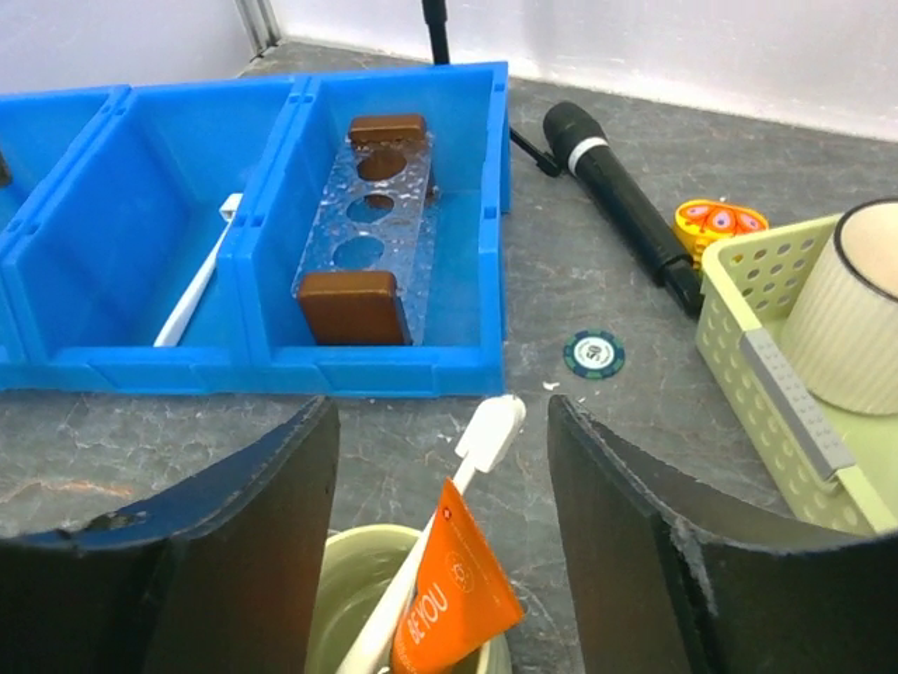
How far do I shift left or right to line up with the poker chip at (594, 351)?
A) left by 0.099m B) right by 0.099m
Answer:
B
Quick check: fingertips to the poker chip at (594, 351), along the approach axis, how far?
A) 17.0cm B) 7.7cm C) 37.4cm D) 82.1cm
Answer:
A
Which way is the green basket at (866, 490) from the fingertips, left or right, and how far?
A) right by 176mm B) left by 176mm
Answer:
A
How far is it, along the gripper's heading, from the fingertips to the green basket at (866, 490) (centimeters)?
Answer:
2.8cm.
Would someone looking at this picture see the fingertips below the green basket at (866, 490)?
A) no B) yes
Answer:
A
